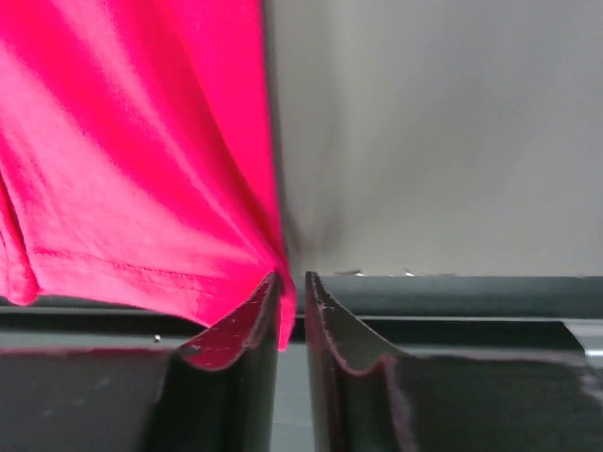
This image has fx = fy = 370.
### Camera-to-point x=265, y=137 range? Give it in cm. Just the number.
13.0

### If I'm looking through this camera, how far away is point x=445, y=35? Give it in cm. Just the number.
11.1

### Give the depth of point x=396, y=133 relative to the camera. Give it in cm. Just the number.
12.8

